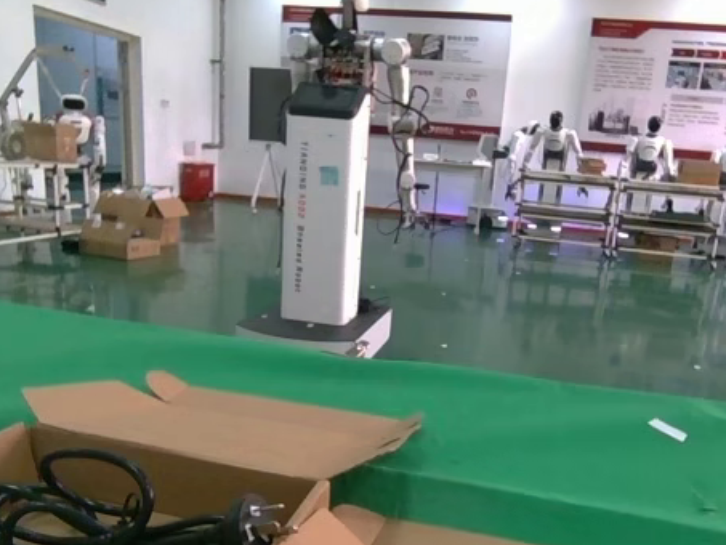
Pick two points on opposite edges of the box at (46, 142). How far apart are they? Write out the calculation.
Physical size ≈ 36.3 cm
Endpoints: (25, 141), (76, 144)
Size in pixels = √((76 - 25)² + (144 - 141)²) = 51 px
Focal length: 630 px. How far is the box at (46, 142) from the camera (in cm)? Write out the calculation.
Distance = focal length · physical size / size in pixels = 630 · 36.3 / 51 = 448.4 cm
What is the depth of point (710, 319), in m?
4.071
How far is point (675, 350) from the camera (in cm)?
348.2
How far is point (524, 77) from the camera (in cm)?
617.7
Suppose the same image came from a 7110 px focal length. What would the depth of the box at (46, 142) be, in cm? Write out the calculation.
Distance = focal length · physical size / size in pixels = 7110 · 36.3 / 51 = 5060.6 cm
